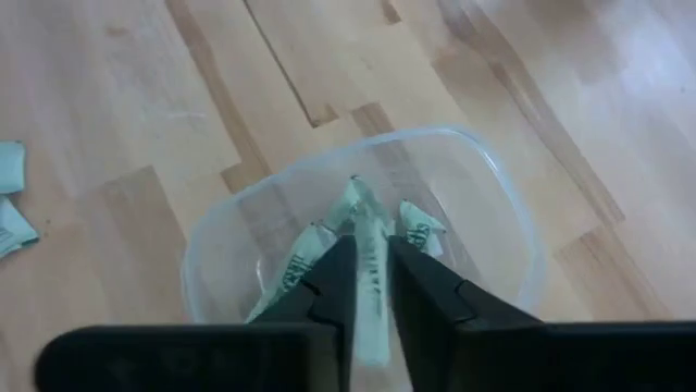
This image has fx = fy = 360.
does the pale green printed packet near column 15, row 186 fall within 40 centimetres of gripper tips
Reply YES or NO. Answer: YES
